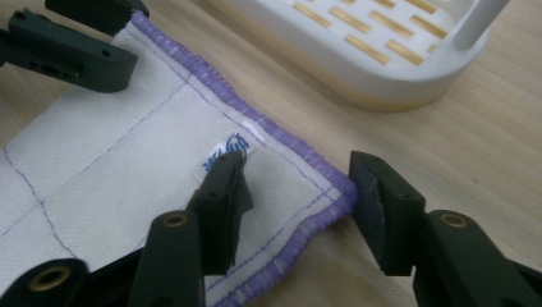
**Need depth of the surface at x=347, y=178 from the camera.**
90 mm

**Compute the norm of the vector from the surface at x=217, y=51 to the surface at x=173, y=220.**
105 mm

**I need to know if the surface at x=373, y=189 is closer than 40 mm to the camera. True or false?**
false

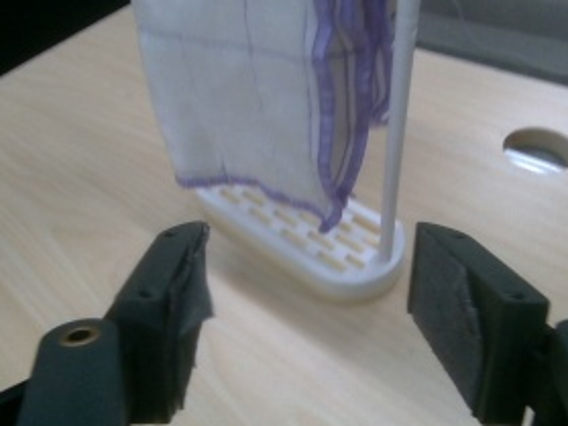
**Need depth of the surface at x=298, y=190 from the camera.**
228 mm

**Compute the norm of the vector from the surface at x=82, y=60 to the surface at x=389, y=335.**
467 mm

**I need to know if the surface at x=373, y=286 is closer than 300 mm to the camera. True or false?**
true

